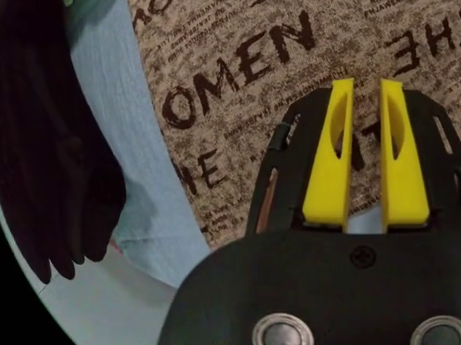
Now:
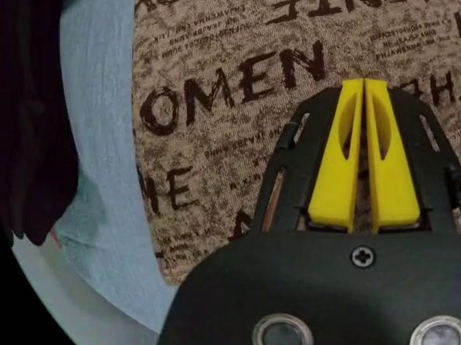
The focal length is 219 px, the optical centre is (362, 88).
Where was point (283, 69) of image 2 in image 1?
[275, 46]
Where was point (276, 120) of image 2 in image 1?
[278, 93]
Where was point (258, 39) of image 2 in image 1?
[247, 23]
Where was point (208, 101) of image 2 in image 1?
[216, 90]
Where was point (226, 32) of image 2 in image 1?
[217, 24]
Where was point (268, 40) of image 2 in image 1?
[256, 21]
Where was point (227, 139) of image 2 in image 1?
[239, 119]
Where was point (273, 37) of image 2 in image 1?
[260, 17]
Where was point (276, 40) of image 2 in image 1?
[263, 20]
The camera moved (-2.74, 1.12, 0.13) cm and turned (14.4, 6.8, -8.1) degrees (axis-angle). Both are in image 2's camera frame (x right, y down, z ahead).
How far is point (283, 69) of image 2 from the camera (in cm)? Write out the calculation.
Same point in image 1: (275, 46)
Lens distortion: too large to triangulate
Estimated depth ~ 16.5 cm
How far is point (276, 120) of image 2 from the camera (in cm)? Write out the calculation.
Same point in image 1: (278, 93)
Lens distortion: too large to triangulate
Estimated depth ~ 15.7 cm
